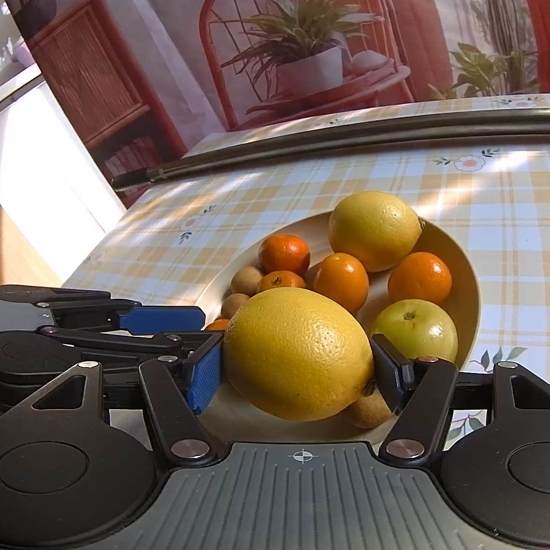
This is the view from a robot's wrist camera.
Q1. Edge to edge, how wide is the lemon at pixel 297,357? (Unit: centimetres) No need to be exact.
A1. About 5 centimetres.

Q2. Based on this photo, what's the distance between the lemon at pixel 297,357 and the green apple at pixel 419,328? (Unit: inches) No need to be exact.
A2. About 3 inches.

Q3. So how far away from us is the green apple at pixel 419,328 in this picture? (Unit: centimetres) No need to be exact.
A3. About 16 centimetres.

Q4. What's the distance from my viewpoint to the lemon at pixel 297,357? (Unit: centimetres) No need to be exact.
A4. About 11 centimetres.

